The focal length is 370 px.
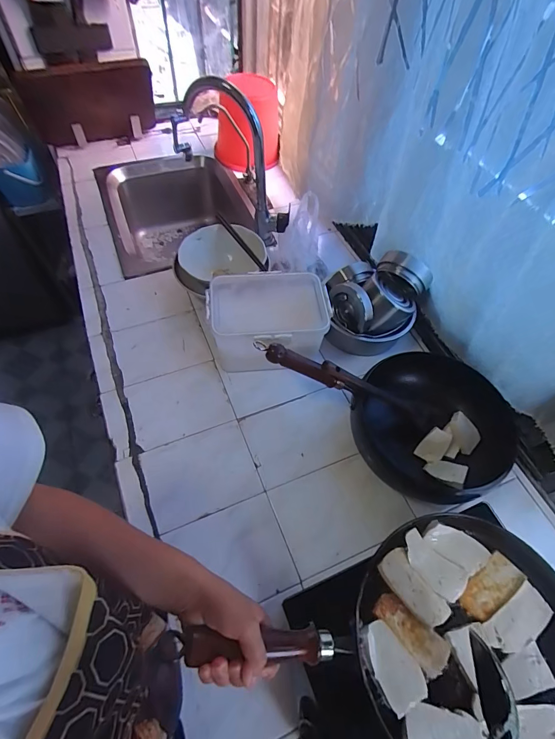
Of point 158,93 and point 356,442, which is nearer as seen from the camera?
point 356,442

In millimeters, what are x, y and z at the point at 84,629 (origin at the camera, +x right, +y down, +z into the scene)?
(-126, 169, 243)

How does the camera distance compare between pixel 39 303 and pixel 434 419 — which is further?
pixel 39 303

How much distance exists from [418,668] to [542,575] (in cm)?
20.6

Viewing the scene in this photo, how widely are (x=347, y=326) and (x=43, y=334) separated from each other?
141.6cm

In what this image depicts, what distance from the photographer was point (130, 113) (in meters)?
1.131

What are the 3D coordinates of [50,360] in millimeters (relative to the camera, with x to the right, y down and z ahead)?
(-955, -40, 1574)

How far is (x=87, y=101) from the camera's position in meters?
1.039

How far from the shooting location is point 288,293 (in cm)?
72.5

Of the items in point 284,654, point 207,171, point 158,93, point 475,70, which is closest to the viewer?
point 284,654

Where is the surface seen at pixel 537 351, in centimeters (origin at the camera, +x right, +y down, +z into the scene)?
(41.8, -2.9, 60.1)

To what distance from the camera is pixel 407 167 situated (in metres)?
0.735

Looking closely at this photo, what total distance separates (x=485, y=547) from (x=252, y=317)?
0.508 meters

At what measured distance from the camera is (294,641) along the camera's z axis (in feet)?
1.274

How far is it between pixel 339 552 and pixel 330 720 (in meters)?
0.202

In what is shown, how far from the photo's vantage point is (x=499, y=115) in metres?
0.531

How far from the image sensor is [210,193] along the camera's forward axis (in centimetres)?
117.8

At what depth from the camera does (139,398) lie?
0.734 meters

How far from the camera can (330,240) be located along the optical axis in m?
1.041

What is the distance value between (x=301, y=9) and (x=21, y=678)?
44.93 inches

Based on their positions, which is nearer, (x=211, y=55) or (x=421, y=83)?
(x=421, y=83)

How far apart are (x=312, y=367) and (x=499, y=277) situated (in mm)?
338

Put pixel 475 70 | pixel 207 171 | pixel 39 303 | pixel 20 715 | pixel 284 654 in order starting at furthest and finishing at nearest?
1. pixel 39 303
2. pixel 207 171
3. pixel 475 70
4. pixel 284 654
5. pixel 20 715
